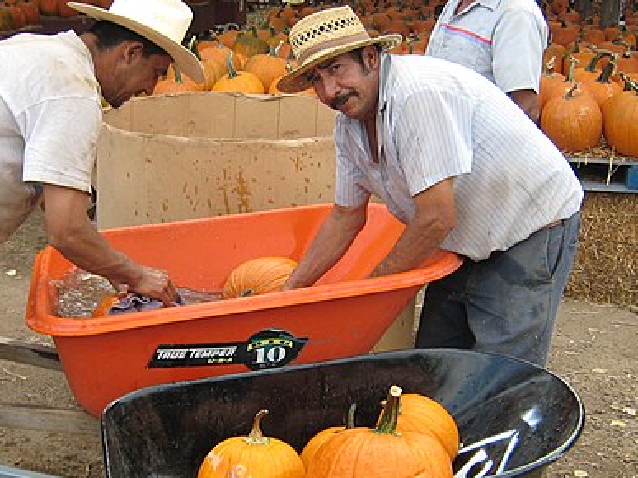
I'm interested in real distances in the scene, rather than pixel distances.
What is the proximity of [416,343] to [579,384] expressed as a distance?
1413 millimetres

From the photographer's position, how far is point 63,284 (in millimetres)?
3371

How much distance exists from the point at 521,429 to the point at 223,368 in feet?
2.77

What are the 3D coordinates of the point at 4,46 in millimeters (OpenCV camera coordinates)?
(-829, -506, 2666)

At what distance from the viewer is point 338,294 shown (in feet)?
9.25

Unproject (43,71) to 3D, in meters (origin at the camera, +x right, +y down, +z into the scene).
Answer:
(-0.69, -0.42, 2.55)

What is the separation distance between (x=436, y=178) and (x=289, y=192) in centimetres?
182

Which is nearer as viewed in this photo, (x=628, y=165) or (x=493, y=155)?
(x=493, y=155)

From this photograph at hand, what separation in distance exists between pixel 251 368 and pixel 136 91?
84cm

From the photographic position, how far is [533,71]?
4.05m

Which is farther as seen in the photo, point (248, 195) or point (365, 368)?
point (248, 195)

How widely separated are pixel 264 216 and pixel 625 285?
289 centimetres

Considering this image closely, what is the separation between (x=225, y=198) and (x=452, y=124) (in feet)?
6.34

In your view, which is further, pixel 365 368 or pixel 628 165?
pixel 628 165

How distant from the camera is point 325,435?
244cm

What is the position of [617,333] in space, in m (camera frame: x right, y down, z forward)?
(1.57, 0.50, 5.48)

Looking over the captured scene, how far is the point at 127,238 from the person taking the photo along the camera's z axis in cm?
355

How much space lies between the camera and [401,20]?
10146 millimetres

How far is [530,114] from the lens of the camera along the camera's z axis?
415 centimetres

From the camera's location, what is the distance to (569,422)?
2.36 meters

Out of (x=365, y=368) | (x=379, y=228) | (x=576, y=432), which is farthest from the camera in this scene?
(x=379, y=228)

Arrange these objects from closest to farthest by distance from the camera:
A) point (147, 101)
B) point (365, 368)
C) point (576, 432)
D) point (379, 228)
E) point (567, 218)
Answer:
point (576, 432)
point (365, 368)
point (567, 218)
point (379, 228)
point (147, 101)

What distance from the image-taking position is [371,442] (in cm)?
227
